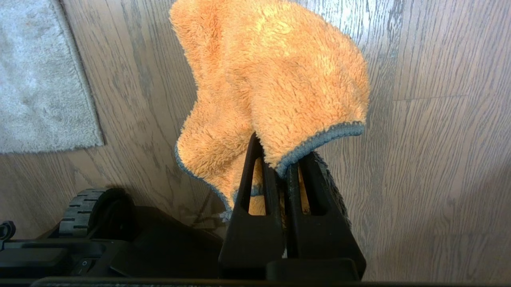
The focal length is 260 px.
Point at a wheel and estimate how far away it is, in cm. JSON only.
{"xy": [94, 205], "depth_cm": 44.6}
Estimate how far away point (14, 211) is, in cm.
57.9
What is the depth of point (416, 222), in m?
0.55
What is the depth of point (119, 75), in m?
0.45
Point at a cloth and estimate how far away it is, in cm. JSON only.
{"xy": [48, 120], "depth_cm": 46.2}
